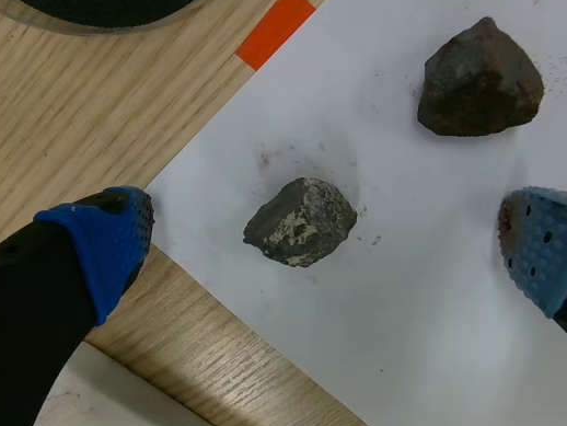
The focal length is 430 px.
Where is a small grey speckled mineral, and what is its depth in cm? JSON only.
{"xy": [307, 220], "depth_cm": 9.8}
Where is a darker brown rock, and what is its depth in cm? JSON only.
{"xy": [482, 89], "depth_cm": 8.5}
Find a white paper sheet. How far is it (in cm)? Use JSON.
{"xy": [412, 324], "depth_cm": 13.3}
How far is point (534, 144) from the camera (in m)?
0.109
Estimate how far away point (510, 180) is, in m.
0.113
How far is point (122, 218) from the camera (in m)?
0.094
